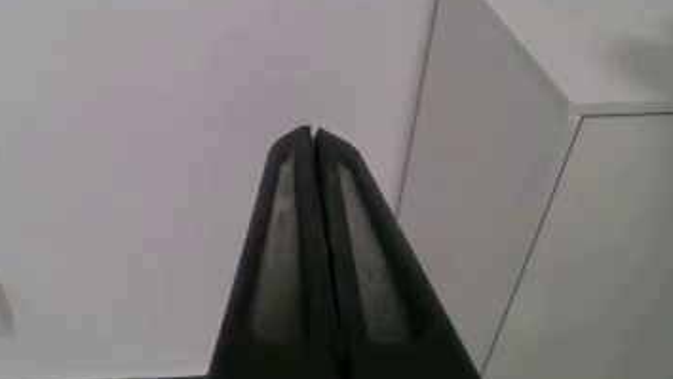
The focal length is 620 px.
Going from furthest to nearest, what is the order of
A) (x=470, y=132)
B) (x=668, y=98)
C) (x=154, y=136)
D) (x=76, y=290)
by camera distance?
(x=76, y=290), (x=154, y=136), (x=470, y=132), (x=668, y=98)

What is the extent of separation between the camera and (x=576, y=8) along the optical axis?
56.1cm

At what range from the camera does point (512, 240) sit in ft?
1.816

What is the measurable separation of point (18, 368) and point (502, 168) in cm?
87.4

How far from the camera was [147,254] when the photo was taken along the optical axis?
0.885 metres

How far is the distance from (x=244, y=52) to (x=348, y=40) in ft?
0.394

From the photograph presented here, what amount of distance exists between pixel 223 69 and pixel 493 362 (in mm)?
423

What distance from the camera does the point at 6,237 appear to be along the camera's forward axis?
2.688ft

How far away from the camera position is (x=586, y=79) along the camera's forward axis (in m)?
0.464

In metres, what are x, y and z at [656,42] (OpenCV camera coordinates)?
(0.244, -0.113, 0.510)

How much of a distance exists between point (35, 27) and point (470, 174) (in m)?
0.482

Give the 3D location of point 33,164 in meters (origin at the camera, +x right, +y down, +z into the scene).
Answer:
(-0.383, -0.031, 0.750)

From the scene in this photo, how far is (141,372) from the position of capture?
1063mm

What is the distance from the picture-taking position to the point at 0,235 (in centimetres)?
81.5

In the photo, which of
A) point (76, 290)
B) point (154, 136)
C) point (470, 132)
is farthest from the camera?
point (76, 290)

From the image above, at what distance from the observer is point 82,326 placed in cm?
96.4

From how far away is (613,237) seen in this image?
0.524m

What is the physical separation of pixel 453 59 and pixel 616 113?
9.18 inches

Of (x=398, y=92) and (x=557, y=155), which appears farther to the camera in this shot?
(x=398, y=92)

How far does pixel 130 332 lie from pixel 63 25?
54.0 cm

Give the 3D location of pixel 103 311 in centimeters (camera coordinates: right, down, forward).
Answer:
(-36.5, 19.1, 94.8)

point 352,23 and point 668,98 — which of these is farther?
point 352,23

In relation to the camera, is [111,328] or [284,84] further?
[111,328]
